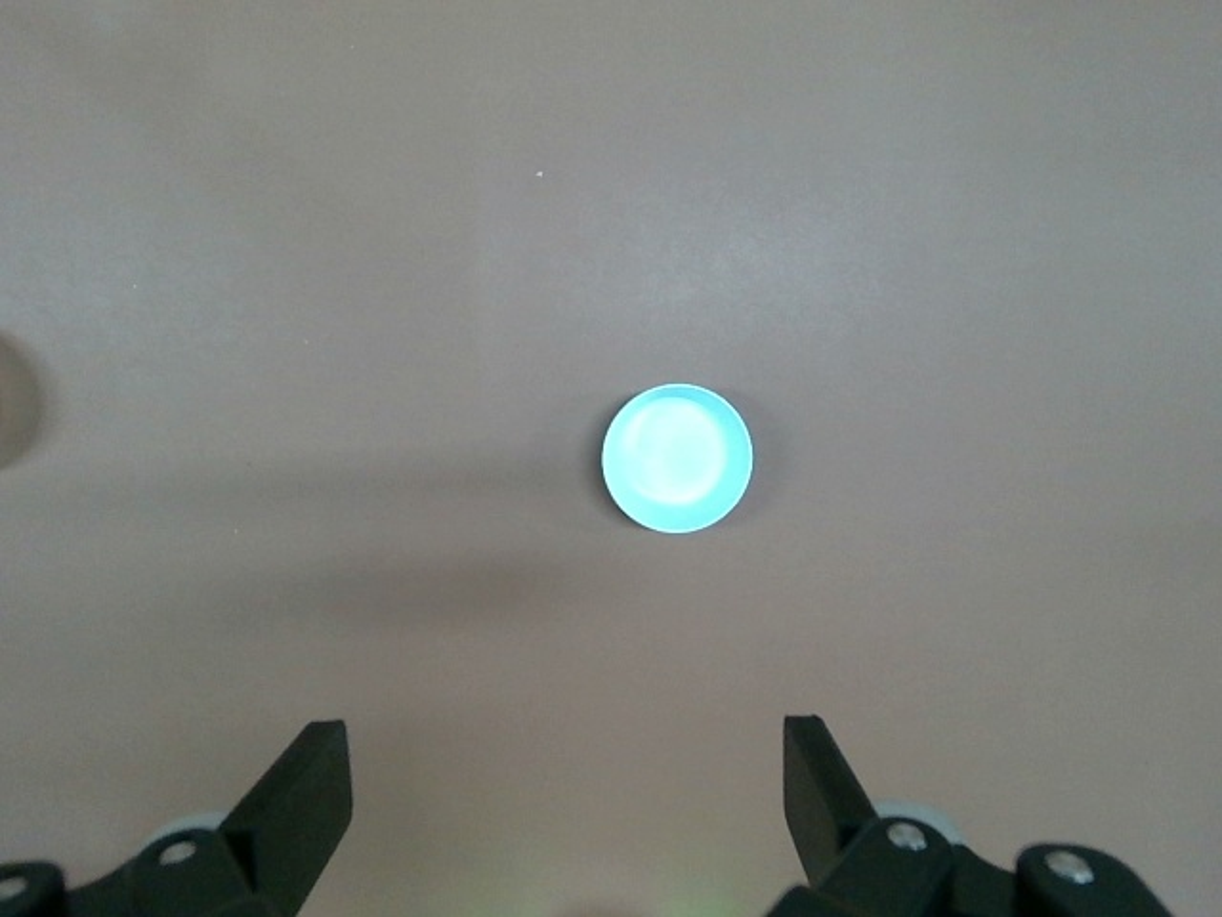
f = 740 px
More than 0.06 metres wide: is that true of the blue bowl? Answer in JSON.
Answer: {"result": true}
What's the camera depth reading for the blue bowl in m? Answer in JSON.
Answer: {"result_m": 0.623}
